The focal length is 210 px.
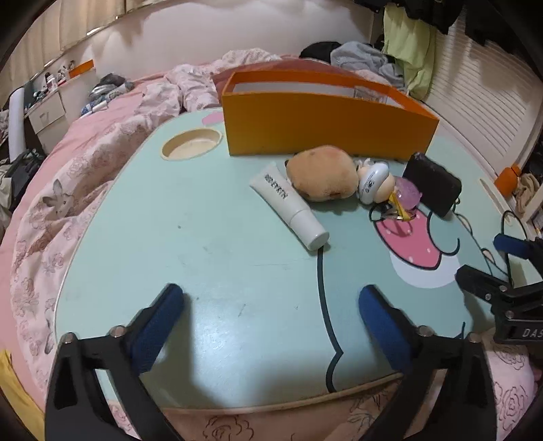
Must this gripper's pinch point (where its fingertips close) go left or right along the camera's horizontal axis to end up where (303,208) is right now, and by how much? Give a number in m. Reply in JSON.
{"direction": "right", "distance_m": 0.021}

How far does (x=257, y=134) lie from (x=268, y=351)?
0.175 metres

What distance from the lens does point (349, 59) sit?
775mm

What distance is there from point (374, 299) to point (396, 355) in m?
0.034

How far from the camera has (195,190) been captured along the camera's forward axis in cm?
16.9

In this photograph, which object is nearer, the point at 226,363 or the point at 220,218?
the point at 226,363

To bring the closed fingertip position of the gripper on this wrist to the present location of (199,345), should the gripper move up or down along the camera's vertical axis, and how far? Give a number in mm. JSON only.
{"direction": "down", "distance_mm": 28}

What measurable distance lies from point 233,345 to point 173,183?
14.8cm

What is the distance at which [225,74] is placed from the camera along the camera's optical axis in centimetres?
37.7

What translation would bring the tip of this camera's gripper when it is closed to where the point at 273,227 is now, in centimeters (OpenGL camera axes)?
(0.2, 3.5, -1.3)

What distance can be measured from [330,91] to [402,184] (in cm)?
18.4

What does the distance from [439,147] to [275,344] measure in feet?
1.249

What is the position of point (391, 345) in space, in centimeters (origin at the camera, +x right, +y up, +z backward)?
(5.1, -4.9, -6.7)

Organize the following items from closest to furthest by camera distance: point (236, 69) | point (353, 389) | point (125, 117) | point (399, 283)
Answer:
point (353, 389), point (399, 283), point (236, 69), point (125, 117)

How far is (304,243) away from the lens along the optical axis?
126mm

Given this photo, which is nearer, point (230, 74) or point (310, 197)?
point (310, 197)

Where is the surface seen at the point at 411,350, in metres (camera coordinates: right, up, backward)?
(0.050, -0.044, -0.052)

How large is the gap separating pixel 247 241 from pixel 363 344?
0.096 m

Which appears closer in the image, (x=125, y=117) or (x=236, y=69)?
(x=236, y=69)

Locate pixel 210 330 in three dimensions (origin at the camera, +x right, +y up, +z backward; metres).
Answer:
(-0.032, -0.055, -0.100)

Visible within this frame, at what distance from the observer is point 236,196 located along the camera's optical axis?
163 millimetres

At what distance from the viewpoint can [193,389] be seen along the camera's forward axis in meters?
0.078

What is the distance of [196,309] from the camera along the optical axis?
10.7 cm

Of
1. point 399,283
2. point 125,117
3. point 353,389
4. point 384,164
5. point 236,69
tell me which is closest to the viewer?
point 353,389

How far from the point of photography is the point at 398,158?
204mm

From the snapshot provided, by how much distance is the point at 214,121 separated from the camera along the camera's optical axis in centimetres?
25.8

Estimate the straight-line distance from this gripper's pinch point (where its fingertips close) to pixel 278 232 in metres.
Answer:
0.034
